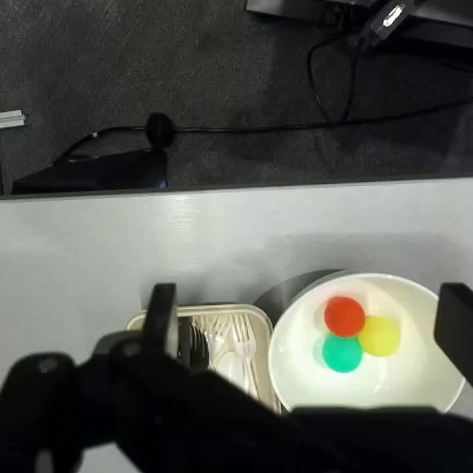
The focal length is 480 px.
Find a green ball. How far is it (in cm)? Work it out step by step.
Location: (343, 349)
Edge pixels: (322, 351), (361, 357)
Size in pixels = √((361 − 322)² + (357 − 351)²) = 39 px
Real size ≈ 3.9 cm
Depth = focal length × real size ÷ size in pixels = 480 × 3.9 ÷ 39 = 48.0 cm
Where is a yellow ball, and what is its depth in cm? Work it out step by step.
Location: (381, 330)
Edge pixels: (358, 335), (399, 338)
Size in pixels = √((399 − 358)² + (338 − 335)²) = 41 px
Real size ≈ 4.0 cm
Depth = focal length × real size ÷ size in pixels = 480 × 4.0 ÷ 41 = 46.8 cm
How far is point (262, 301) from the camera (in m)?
0.522
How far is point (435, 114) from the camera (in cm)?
117.5
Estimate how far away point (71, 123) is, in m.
1.286
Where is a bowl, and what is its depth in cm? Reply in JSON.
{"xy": [412, 378], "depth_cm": 48.7}
